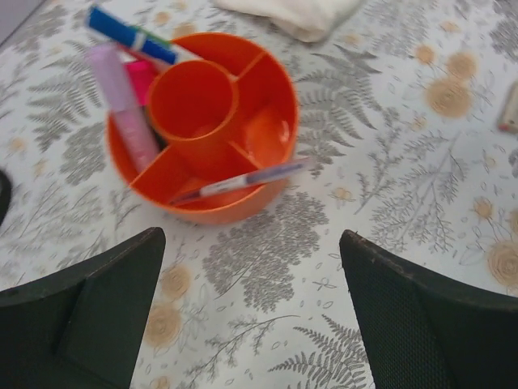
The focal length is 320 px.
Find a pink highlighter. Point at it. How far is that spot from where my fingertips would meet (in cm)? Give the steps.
Where the fingertips would meet: pixel (249, 236), depth: about 14.9 cm
Pink highlighter: pixel (110, 73), depth: about 22.1 cm
Ahead = object depth - fingertip depth = 22.1 - 14.9 = 7.2 cm
Right of the fingertips: about -9.8 cm
Down from the fingertips: about -10.5 cm
Straight-line distance = sqrt(ahead^2 + right^2 + down^2) = sqrt(7.2^2 + (-9.8)^2 + (-10.5)^2) = 16.1 cm
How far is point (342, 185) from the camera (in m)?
0.314
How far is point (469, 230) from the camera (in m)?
0.294
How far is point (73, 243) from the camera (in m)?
0.323
